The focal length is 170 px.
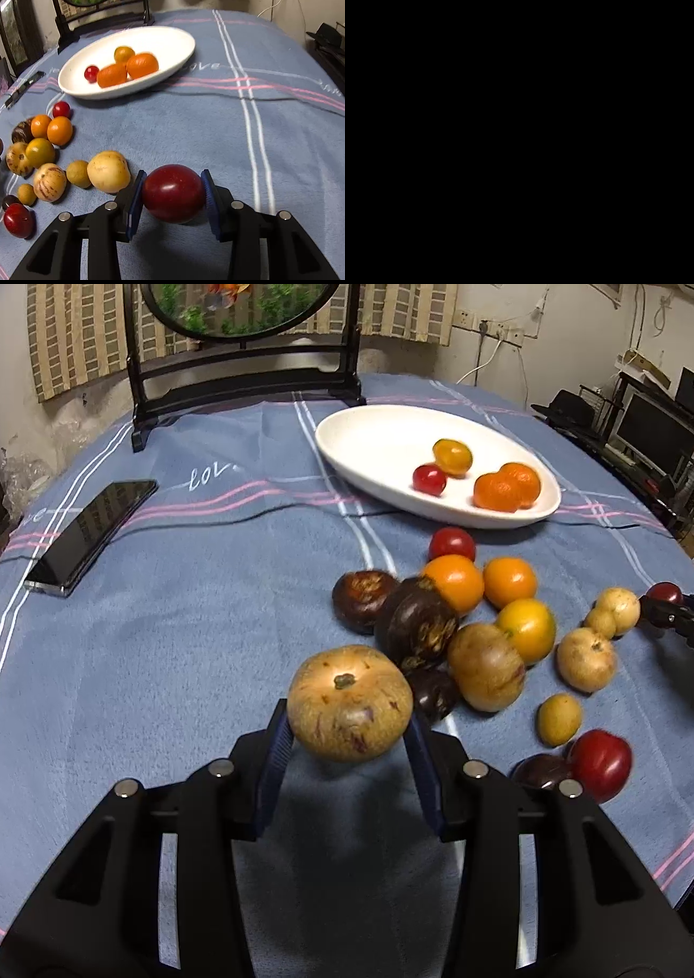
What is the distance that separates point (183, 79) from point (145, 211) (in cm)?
17.5

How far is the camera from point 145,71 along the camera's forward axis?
0.199m

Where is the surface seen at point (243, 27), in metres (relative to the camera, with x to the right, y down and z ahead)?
(0.190, -0.300, 0.335)

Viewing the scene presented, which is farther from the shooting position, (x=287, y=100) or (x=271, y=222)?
(x=287, y=100)

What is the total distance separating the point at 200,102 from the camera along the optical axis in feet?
0.618

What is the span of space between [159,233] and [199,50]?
0.947 feet

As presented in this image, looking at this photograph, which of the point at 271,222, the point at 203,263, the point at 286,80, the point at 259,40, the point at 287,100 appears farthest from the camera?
the point at 259,40

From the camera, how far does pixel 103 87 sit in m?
0.201

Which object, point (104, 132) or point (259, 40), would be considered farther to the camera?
point (259, 40)

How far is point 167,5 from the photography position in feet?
2.726

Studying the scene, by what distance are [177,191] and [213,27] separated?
41.2 cm

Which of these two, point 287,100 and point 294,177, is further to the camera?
point 287,100

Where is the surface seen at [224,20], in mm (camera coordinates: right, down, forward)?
(151, -345, 369)

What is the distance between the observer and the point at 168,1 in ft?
2.638

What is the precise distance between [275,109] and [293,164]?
2.79 inches

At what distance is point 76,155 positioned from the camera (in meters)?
0.165

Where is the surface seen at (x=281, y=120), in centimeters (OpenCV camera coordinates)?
(12.5, -2.1, 15.7)

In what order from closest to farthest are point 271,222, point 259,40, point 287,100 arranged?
point 271,222
point 287,100
point 259,40

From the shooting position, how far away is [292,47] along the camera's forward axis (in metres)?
0.272

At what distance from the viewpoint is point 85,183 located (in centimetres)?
13.1

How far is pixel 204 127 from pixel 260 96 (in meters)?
0.088

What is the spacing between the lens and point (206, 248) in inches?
4.03

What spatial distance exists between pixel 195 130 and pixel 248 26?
397mm
